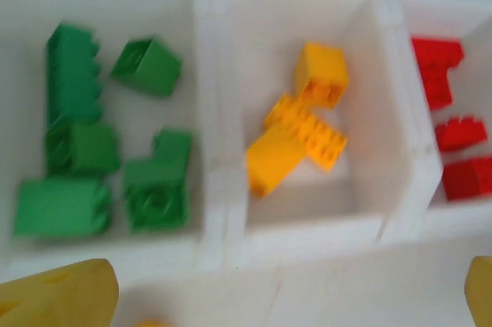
1. Which edge of the red lego at (x=474, y=177), right or left as the camera sees it, should a person grab to hold it at the end nearest the gripper?
(a) left
(b) right
a
2. If the square yellow brick at (x=321, y=69) had been mistakenly moved to exactly where the red lego at (x=474, y=177) is, which way would it need to go back in the image, left or right?
(a) right
(b) left
b
3. If this photo were printed on thin paper and viewed through the back against a light, would the green brick at (x=59, y=206) appear to the left or right of the square yellow brick at (x=321, y=69)?
(a) left
(b) right
b
4. Mirror this picture across its vertical midline: is the green brick at (x=59, y=206) now right or left of centre?
(a) left
(b) right
b
